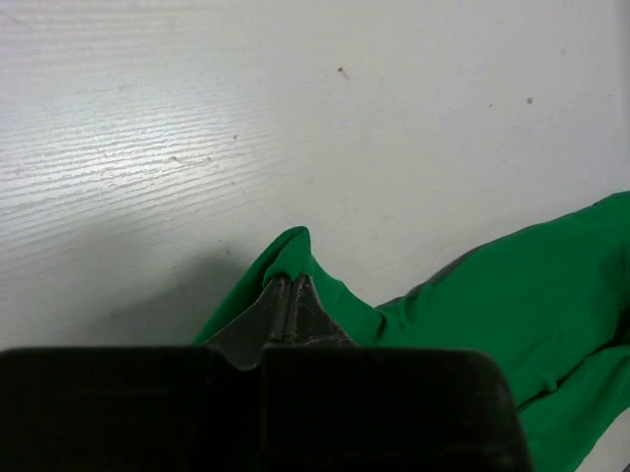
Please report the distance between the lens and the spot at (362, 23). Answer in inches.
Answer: 10.3 inches
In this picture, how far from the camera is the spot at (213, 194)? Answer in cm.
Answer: 22.1 centimeters
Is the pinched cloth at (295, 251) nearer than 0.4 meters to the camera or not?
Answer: yes
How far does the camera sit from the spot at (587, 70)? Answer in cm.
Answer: 39.6 centimeters
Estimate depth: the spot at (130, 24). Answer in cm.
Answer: 19.6 centimeters
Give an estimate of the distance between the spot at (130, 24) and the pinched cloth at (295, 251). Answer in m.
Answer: 0.145 meters
